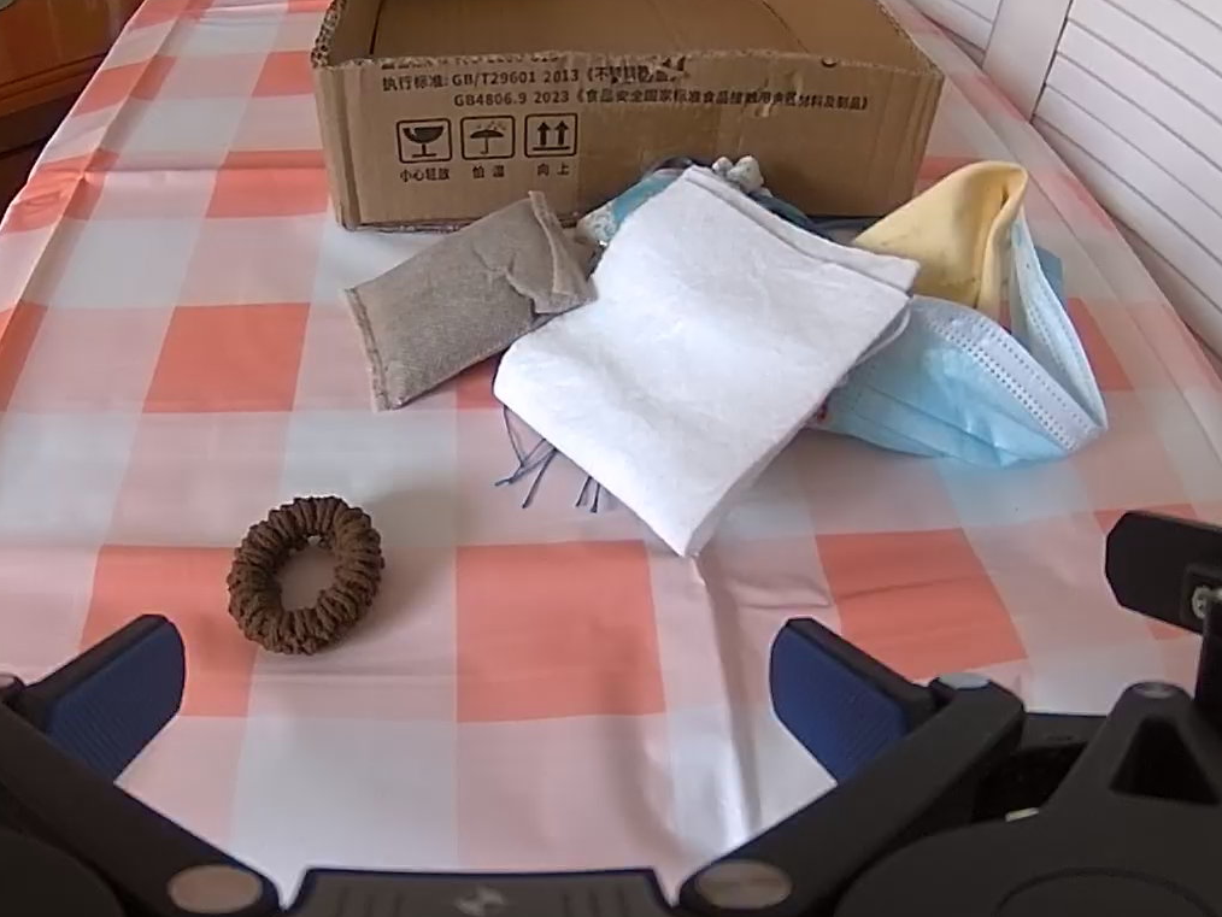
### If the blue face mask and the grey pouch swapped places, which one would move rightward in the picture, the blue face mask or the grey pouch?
the grey pouch

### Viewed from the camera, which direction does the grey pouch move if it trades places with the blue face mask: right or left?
right

